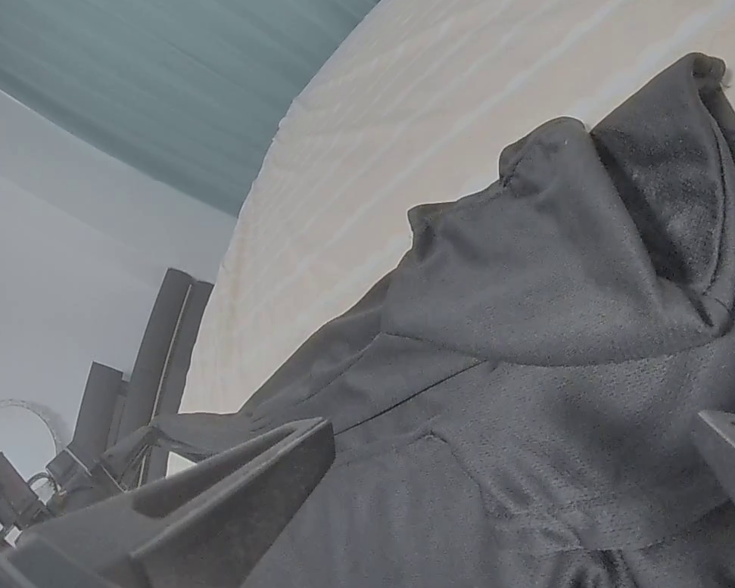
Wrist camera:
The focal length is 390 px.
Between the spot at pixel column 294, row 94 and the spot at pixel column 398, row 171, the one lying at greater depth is the spot at pixel column 294, row 94.
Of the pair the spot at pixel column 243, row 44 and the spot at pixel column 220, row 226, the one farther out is the spot at pixel column 220, row 226.
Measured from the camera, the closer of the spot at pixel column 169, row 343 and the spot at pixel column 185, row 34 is the spot at pixel column 185, row 34.
